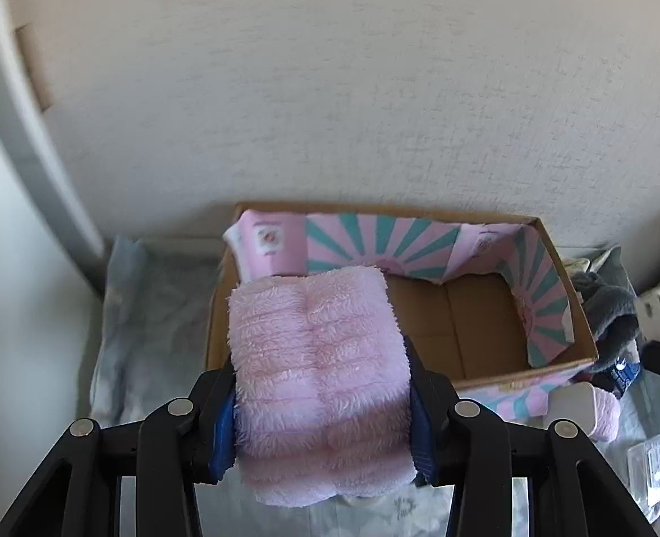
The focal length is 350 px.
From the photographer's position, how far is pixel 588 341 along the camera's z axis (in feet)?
0.816

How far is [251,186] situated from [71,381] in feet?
0.889

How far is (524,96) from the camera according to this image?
233 mm

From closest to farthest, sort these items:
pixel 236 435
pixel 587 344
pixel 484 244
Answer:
pixel 236 435, pixel 587 344, pixel 484 244

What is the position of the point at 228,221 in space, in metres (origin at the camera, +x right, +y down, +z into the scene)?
(-0.107, -0.049, 0.350)

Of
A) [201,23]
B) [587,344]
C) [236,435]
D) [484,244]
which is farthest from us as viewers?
[484,244]

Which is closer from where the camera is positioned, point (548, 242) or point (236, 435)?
point (236, 435)

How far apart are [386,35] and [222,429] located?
247 millimetres

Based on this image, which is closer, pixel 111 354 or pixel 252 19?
pixel 252 19

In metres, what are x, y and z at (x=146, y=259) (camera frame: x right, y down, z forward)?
(-0.217, -0.008, 0.371)

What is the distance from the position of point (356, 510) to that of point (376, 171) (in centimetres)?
31.0

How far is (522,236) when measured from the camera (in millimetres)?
346

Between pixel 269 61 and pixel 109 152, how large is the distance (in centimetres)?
17.7

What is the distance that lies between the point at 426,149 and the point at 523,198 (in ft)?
0.454

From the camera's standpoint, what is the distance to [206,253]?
0.383 meters

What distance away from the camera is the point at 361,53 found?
213mm

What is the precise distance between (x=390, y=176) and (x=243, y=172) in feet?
0.447

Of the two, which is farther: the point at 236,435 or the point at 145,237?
the point at 145,237

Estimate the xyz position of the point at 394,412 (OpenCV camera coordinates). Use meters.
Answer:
(0.018, 0.041, 0.091)

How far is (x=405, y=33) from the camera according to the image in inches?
7.84

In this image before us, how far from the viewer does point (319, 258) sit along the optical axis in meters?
0.366

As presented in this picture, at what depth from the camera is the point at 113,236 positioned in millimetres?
352

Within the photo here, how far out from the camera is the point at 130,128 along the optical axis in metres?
0.249
